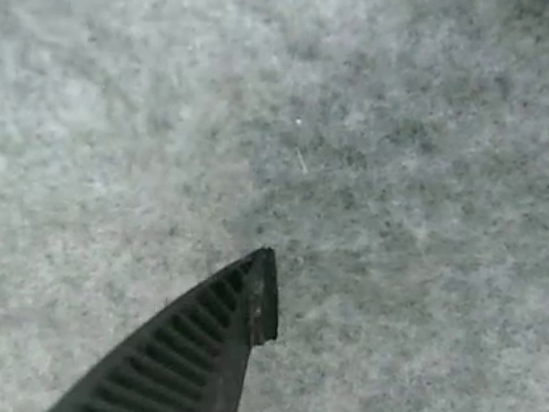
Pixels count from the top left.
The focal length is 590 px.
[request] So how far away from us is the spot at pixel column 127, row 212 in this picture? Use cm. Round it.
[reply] Depth: 12 centimetres.
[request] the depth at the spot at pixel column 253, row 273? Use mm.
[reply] It's about 117 millimetres away.
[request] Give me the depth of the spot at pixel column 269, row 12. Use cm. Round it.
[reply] 11 centimetres from the camera.
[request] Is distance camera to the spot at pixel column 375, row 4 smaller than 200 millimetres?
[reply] yes
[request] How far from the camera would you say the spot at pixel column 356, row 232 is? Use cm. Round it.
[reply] Somewhere near 13 centimetres.
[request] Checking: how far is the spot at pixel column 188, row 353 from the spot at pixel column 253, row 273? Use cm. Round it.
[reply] The distance is about 2 centimetres.
